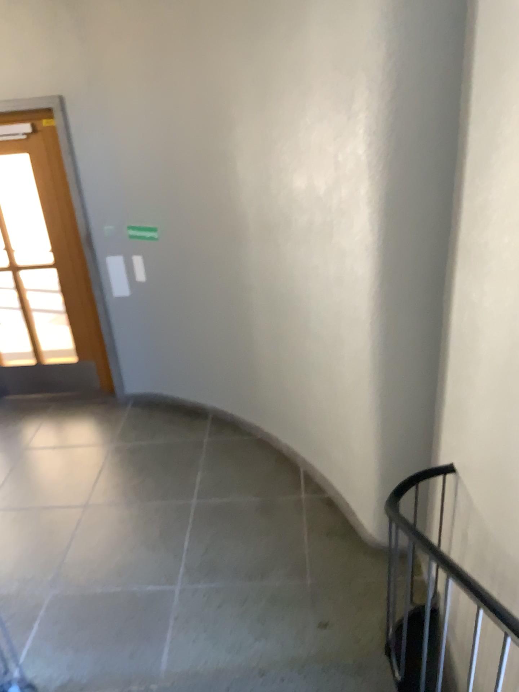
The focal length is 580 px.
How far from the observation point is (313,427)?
12.6ft

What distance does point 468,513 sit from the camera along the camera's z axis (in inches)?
94.3

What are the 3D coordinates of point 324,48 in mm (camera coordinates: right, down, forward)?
(301, -1319, 2631)

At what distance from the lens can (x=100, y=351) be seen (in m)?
4.95

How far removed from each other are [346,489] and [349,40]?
8.17 feet

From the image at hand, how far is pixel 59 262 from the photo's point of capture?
470 centimetres

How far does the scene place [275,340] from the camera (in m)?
3.90

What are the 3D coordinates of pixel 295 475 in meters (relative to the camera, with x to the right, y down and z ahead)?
(0.25, 0.94, 3.97)

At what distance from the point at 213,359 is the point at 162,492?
110 cm

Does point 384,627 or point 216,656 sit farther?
point 216,656

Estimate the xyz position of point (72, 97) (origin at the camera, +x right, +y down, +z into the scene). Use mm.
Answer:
(-1294, -1683, 4035)

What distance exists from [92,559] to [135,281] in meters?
2.11

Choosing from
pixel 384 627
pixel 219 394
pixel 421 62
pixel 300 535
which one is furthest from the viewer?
pixel 219 394

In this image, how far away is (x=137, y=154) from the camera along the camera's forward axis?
13.3ft

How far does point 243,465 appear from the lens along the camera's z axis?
4121mm

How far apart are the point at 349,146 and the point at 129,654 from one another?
267cm

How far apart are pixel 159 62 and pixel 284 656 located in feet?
11.4

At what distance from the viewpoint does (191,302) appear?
4402 mm

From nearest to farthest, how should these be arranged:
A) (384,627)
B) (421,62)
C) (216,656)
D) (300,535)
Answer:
(421,62), (384,627), (216,656), (300,535)

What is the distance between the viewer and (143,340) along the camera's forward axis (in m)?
4.85

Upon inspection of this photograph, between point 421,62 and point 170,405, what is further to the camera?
point 170,405

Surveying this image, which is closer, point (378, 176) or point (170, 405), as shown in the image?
point (378, 176)

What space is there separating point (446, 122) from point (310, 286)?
1297 millimetres
